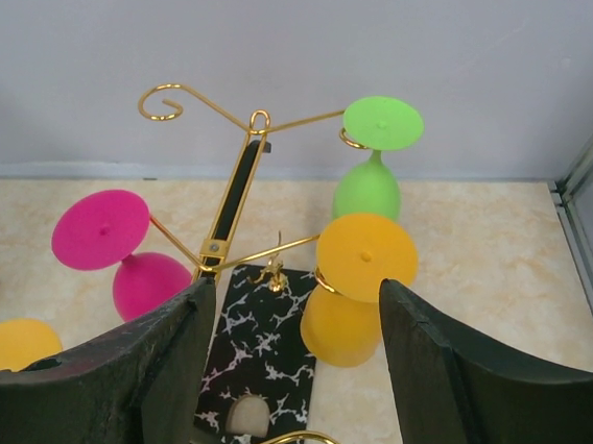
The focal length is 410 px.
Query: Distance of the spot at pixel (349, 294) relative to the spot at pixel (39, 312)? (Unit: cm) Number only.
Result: 53.1
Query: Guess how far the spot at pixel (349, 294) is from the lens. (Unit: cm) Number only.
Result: 28.5
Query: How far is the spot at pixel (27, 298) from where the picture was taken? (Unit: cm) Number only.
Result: 61.8
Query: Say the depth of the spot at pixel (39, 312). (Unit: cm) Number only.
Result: 60.5
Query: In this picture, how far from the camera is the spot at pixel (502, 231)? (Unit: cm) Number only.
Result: 63.0
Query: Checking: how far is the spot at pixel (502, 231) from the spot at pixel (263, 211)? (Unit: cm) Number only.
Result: 38.3
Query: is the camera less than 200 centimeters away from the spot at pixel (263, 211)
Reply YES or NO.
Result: YES
